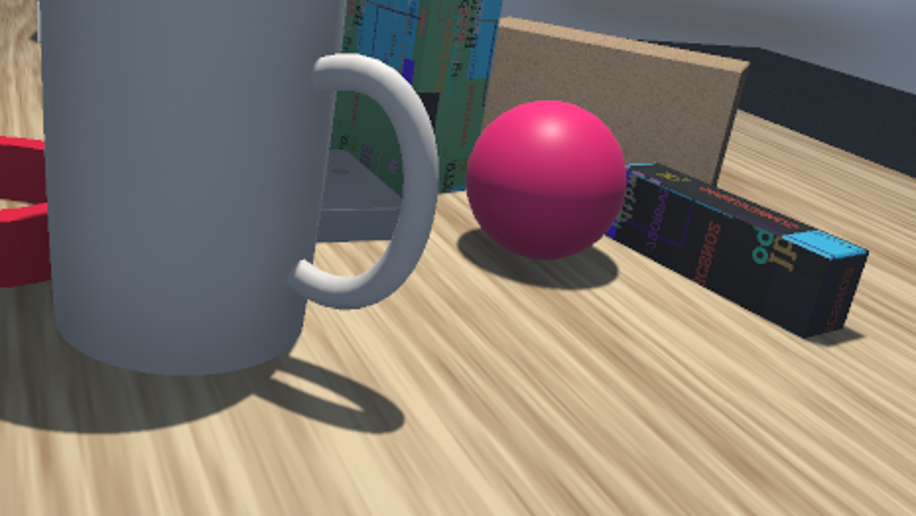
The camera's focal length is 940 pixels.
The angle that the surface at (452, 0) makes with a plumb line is 0 deg.
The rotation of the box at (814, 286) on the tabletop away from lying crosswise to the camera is 54 deg.
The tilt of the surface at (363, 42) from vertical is 0 deg.
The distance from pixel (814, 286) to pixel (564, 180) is 101 millimetres.
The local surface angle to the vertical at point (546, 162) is 28 deg.
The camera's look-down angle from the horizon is 22 deg.
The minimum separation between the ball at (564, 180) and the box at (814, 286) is 19 millimetres.
